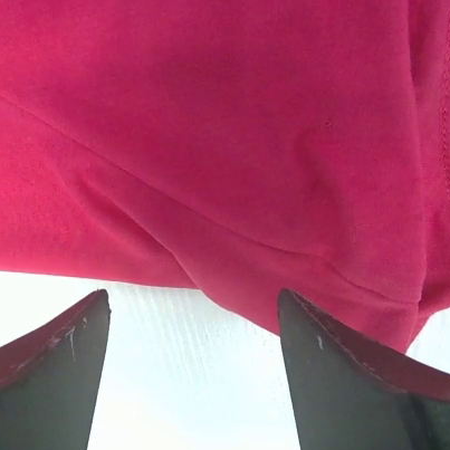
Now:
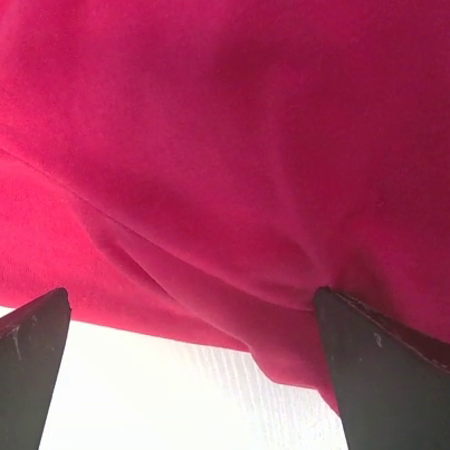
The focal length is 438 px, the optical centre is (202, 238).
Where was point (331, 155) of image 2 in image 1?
[259, 52]
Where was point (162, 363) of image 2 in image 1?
[119, 312]
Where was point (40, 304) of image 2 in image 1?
on the gripper
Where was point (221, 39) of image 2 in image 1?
out of view
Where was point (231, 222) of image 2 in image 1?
[180, 126]
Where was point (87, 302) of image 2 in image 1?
[42, 246]
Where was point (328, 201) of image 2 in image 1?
[261, 93]
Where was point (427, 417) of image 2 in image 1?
on the gripper
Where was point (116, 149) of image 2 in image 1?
[72, 66]
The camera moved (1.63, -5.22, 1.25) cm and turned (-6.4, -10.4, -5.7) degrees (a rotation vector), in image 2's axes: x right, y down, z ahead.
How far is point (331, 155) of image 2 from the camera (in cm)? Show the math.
Same point in image 1: (259, 52)
Lens distortion: small
Corrected for the turn = (259, 52) rotated by (6.4, 10.4, 5.7) degrees = (372, -8)
Shift in y = -8 − 155 = -163 px
Pixels from centre = -8 − 238 = -246 px
Depth = (focal length × move down − pixels from centre × move ahead) / shift = (438 × (-5.22) − (-246) × 1.25) / (-163) = (-2286.36 − (-307.5)) / (-163) = -1978.86 / (-163) = 12.1 cm
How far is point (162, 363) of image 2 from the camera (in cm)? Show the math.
Same point in image 1: (119, 312)
Lens distortion: small
Corrected for the turn = (119, 312) rotated by (6.4, 10.4, 5.7) degrees = (196, 257)
Shift in y = 257 − 363 = -106 px
Pixels from centre = 257 − 238 = 19 px
Depth = (focal length × move down − pixels from centre × move ahead) / shift = (438 × (-5.22) − 19 × 1.25) / (-106) = (-2286.36 − 23.75) / (-106) = -2310.11 / (-106) = 21.8 cm
